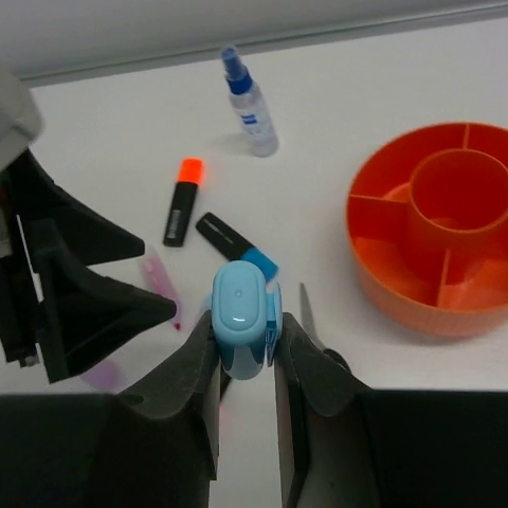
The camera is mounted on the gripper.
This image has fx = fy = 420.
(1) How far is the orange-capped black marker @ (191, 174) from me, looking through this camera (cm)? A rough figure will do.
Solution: 46 cm
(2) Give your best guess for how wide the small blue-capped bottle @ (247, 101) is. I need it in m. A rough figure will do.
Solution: 0.03 m
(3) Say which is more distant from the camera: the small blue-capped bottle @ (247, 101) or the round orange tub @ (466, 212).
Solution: the small blue-capped bottle
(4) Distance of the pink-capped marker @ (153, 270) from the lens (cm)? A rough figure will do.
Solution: 43 cm
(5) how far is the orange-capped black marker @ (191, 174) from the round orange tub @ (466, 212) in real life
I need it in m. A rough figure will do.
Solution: 0.28 m
